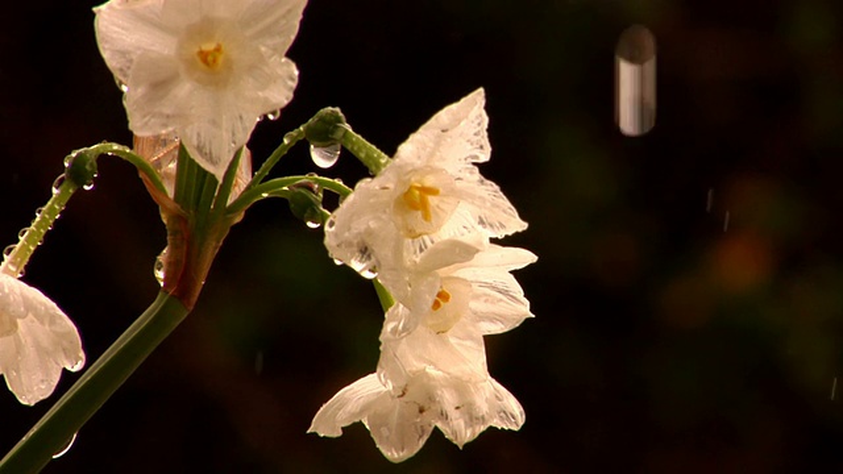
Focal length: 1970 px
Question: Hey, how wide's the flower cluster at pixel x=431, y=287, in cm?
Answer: Around 2.9cm across.

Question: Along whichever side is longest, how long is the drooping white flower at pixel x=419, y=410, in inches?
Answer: I'd say 1.2in.

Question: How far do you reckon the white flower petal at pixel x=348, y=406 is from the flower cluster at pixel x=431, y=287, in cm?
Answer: The distance is about 4.1cm.

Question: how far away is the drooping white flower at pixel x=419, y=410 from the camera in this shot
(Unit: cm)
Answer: Approximately 29.6cm.

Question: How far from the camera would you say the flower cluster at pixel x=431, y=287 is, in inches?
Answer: Its depth is about 11.0in.

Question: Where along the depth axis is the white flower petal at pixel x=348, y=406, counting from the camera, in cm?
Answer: Close to 31.4cm.

